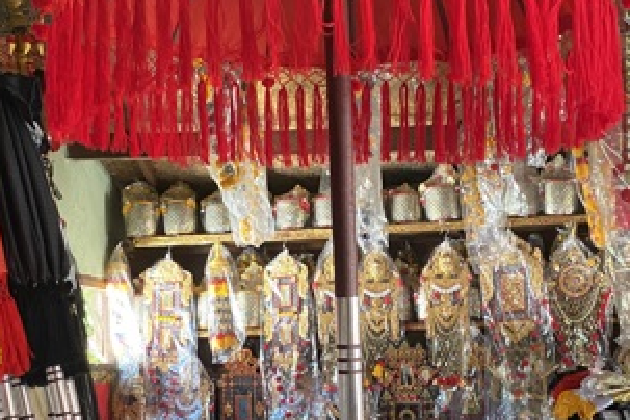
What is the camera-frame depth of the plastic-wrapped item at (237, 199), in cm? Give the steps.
Edges: (230, 163), (259, 246)
Physical span across the view ≈ 37.5 cm
Apparent span = √((259 - 230)² + (246 - 163)²) = 88 px
Focal length ≈ 1000 px
Depth = focal length × physical span / apparent span = 1000 × 37.5 / 88 = 426.1 cm
